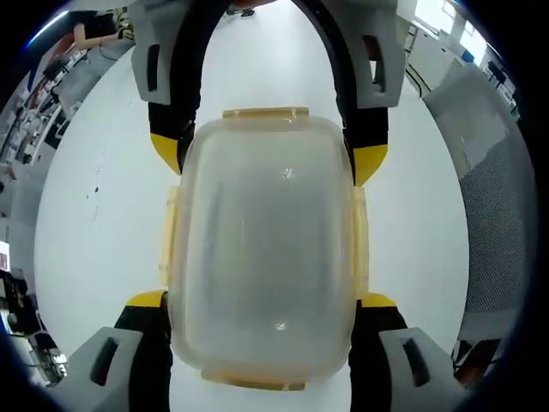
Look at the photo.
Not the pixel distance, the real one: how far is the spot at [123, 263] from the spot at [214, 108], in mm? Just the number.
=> 235
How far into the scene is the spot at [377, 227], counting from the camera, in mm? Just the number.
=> 153
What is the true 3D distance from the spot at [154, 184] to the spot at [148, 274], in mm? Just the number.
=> 105
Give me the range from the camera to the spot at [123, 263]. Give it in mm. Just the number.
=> 164
